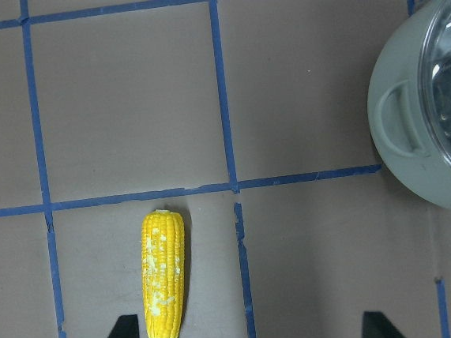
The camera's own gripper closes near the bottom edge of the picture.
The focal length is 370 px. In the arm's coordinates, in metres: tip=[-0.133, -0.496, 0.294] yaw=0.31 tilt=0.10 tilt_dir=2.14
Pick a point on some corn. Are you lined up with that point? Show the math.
Corn: at (163, 225)
Where the gripper would land: (236, 234)
Error right in the image: about -0.083 m
Error up in the image: about 0.017 m
Image right, in the arm's axes = (cos(yaw), sin(yaw)) = (cos(0.31), sin(0.31)) = (0.952, 0.305)
Image up, in the arm's axes = (-sin(yaw), cos(yaw)) = (-0.305, 0.952)
Move = error right * image right + error up * image up = -0.083 * (0.952, 0.305) + 0.017 * (-0.305, 0.952) = (-0.084, -0.009) m
Target = tip + move = (-0.133, -0.496) + (-0.084, -0.009) = (-0.217, -0.505) m
Length of the move = sqrt((-0.084)^2 + (-0.009)^2) = 0.084 m
Lined up (within 0.02 m)? 0.084 >= 0.02, so no
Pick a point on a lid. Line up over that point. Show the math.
Lid: at (444, 63)
Where the gripper would land: (236, 234)
Error right in the image: about 0.233 m
Error up in the image: about 0.195 m
Image right, in the arm's axes = (cos(yaw), sin(yaw)) = (cos(0.31), sin(0.31)) = (0.952, 0.305)
Image up, in the arm's axes = (-sin(yaw), cos(yaw)) = (-0.305, 0.952)
Move = error right * image right + error up * image up = 0.233 * (0.952, 0.305) + 0.195 * (-0.305, 0.952) = (0.162, 0.257) m
Target = tip + move = (-0.133, -0.496) + (0.162, 0.257) = (0.029, -0.239) m
Length of the move = sqrt(0.162^2 + 0.257^2) = 0.304 m
Already lined up (within 0.02 m)? 0.304 >= 0.02, so no
